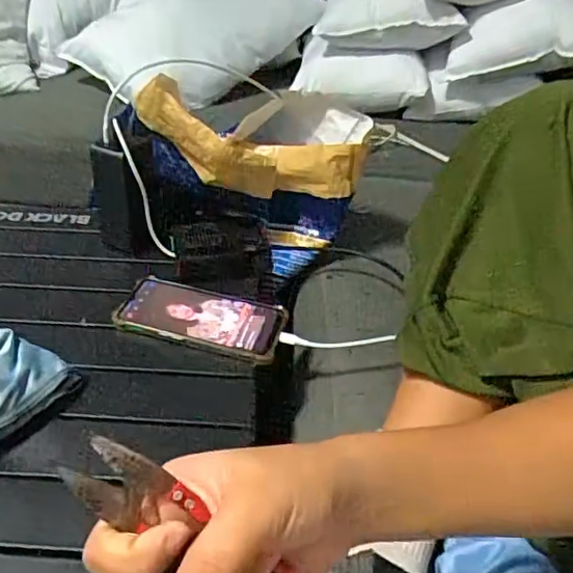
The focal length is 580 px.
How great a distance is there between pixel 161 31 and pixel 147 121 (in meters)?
0.588

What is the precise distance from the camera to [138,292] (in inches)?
24.18

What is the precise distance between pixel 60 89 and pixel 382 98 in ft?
2.351

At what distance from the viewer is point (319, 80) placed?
3.979 ft

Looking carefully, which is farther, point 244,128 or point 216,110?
point 216,110

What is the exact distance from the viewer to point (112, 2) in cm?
126.9

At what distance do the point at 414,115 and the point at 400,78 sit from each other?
8.3 cm

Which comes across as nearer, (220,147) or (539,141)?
(539,141)

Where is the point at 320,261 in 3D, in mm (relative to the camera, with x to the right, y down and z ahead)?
(41, -33, 748)

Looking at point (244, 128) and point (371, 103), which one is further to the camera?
point (371, 103)

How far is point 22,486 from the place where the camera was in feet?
1.417

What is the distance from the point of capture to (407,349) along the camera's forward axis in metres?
0.480

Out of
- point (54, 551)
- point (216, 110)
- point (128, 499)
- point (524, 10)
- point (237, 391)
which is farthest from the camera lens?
point (216, 110)

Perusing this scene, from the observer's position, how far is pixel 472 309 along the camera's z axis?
0.465m

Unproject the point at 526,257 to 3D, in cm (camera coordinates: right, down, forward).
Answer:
(17.6, -2.2, 45.2)

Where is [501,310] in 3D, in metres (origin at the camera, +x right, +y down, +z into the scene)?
(0.160, 0.018, 0.458)

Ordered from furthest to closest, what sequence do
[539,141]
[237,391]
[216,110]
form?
1. [216,110]
2. [237,391]
3. [539,141]

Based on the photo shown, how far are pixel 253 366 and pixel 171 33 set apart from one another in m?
0.892

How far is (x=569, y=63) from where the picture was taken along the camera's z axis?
111.1 cm

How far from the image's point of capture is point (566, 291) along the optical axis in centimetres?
44.3

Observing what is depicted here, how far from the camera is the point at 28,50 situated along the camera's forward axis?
1260mm

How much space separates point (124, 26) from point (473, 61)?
67.9 centimetres

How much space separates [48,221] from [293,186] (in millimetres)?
322
